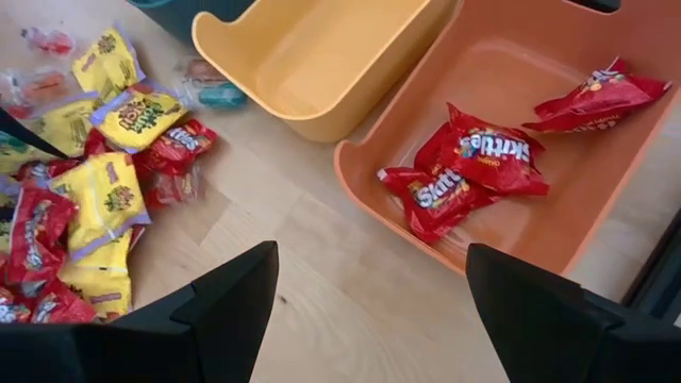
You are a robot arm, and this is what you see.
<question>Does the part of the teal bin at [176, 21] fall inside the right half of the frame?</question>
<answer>No</answer>
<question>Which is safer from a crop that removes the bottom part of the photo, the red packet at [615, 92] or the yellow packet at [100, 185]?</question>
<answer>The red packet</answer>
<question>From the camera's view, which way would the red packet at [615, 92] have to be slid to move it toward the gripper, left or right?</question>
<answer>Left</answer>
